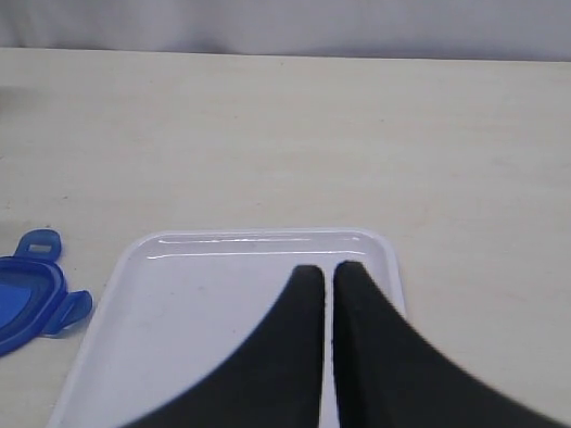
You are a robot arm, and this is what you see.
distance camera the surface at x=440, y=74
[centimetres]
I'd estimate 63.3 centimetres.
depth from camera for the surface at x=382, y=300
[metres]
About 0.097 metres.
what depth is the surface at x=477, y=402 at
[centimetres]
Approximately 6.4 centimetres.
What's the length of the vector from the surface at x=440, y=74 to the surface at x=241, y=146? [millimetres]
I'd say 275 millimetres.
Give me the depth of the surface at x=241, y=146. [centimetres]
Looks like 52.4 centimetres.
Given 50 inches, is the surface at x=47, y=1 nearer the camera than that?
yes
